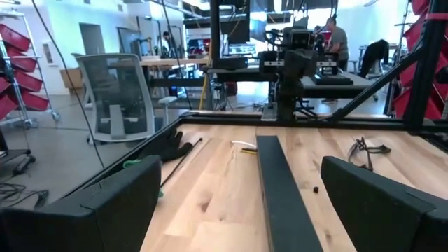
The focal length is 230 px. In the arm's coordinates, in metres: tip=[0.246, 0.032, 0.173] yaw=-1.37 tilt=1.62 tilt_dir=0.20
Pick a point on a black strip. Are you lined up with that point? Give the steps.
Black strip: at (291, 232)
Going straight down, the gripper lands: below the picture
Error right in the picture ≈ 0.056 m
Error up in the picture ≈ 0.110 m
Picture right, in the arm's axes = (cos(yaw), sin(yaw)) = (cos(-1.37), sin(-1.37)) = (0.199, -0.980)
Picture up, in the arm's axes = (-sin(yaw), cos(yaw)) = (0.980, 0.199)
Move = error right * picture right + error up * picture up = 0.056 * (0.199, -0.980) + 0.110 * (0.980, 0.199) = (0.119, -0.033) m
Target = tip + move = (0.246, 0.032) + (0.119, -0.033) = (0.365, -0.001) m
Length of the move = sqrt(0.119^2 + (-0.033)^2) = 0.123 m
Lined up (within 0.02 m)? 0.123 >= 0.02, so no
